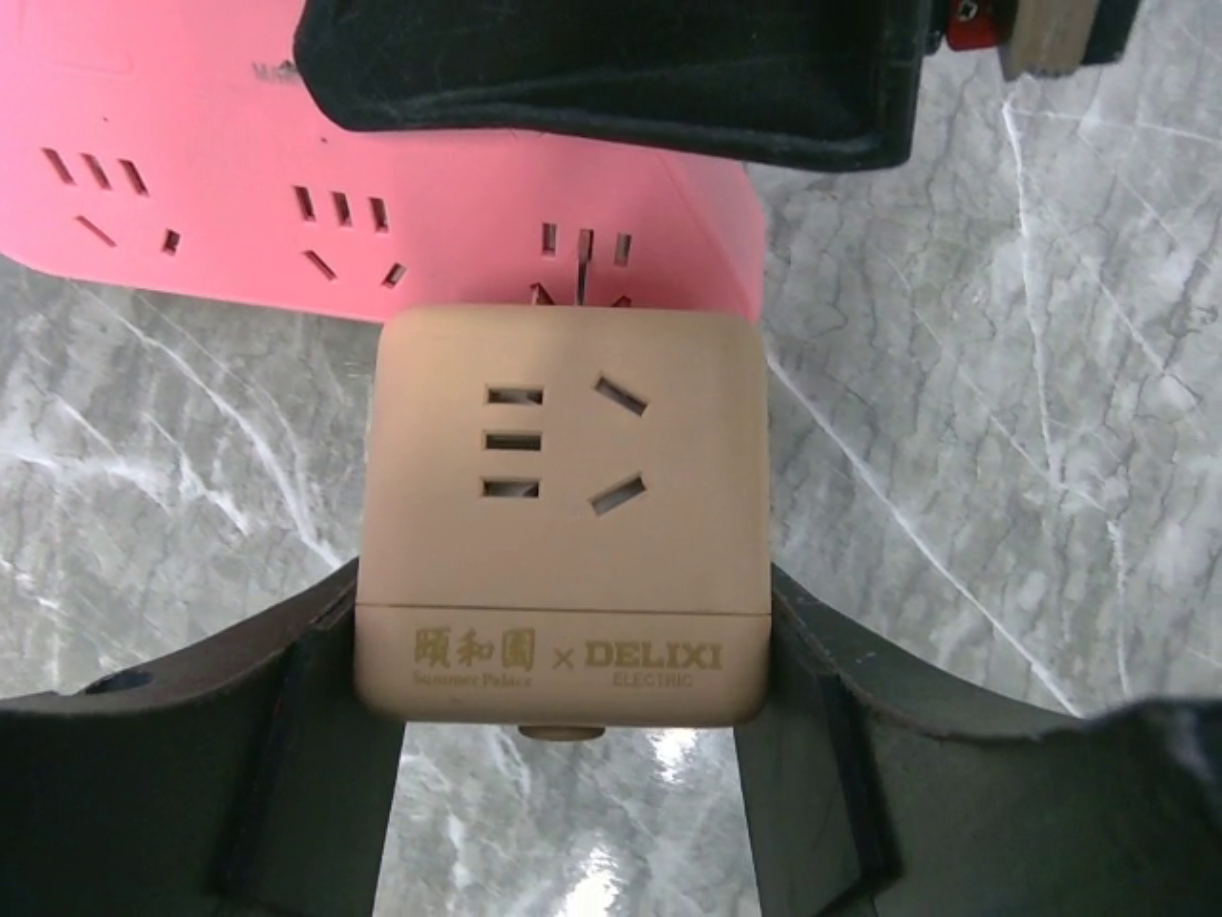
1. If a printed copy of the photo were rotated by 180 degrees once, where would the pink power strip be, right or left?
right
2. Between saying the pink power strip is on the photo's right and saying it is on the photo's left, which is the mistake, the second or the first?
the first
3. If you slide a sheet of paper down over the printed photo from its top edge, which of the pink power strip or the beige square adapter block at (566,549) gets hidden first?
the pink power strip
